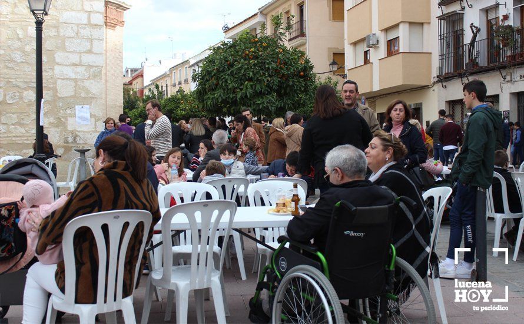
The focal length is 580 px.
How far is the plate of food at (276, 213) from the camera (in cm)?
461.3
